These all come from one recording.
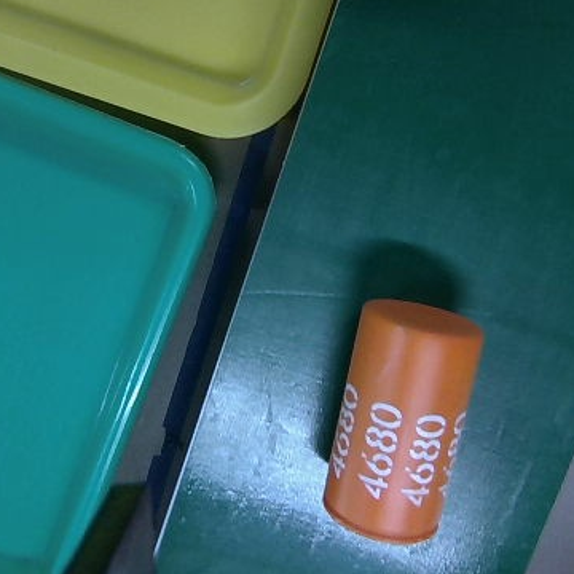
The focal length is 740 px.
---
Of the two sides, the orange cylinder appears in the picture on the right.
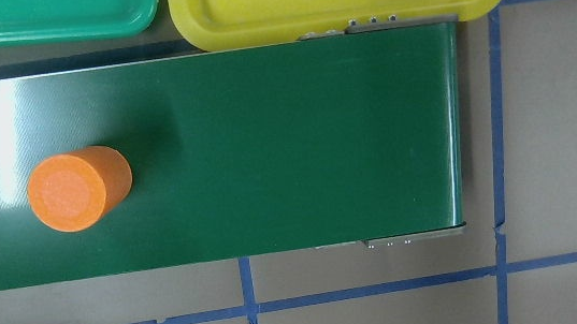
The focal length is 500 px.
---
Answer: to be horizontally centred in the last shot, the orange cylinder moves right.
